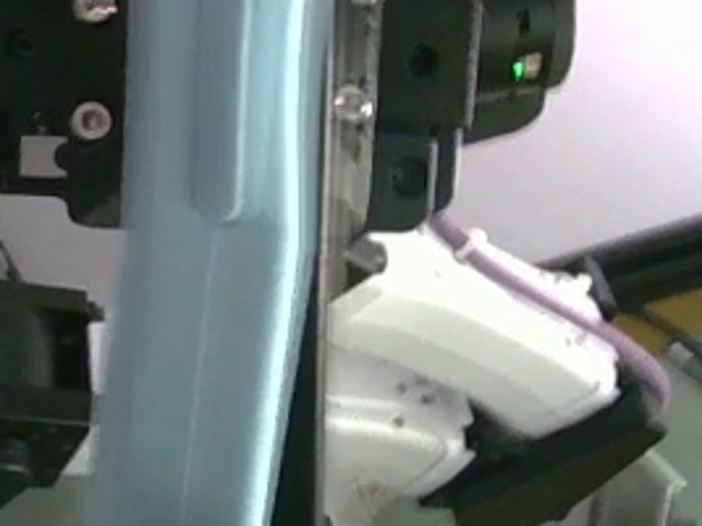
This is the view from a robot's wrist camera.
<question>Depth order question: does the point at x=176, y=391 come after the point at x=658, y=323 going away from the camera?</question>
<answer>No.</answer>
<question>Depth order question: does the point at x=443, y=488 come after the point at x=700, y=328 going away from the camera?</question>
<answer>No.</answer>
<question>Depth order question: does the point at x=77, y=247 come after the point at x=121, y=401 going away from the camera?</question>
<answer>Yes.</answer>
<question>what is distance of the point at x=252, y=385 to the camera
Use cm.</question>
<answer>Around 7.3 centimetres.</answer>
